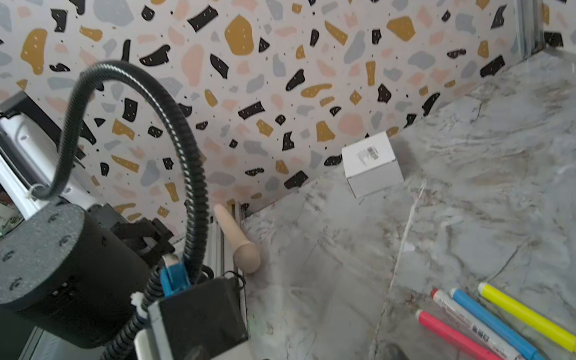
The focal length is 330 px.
**Question:** In terms of distance to the camera, which is greater: the point at (337, 244) or the point at (477, 277)?
**Answer:** The point at (337, 244), it's more distant.

**Question:** Which is farther away in this picture, the point at (258, 37) or the point at (467, 356)?
**Answer:** Probably the point at (258, 37).

**Question:** In terms of distance to the camera, which is greater: the point at (560, 22) or the point at (415, 302)?
**Answer:** I think the point at (560, 22).

**Question:** Need depth of the point at (313, 336) from the camera.
**Answer:** About 46.7 centimeters from the camera.

**Question:** Report the point-to-point distance between the point at (477, 277) and the point at (467, 356).
**Answer:** Estimated: 9.4 centimeters.

